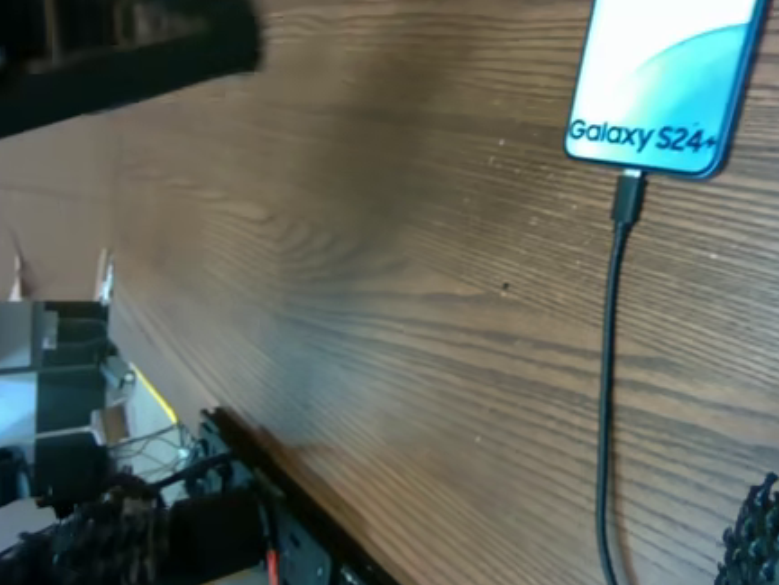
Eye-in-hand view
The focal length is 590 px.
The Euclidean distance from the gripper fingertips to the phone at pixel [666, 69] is 0.21 m.
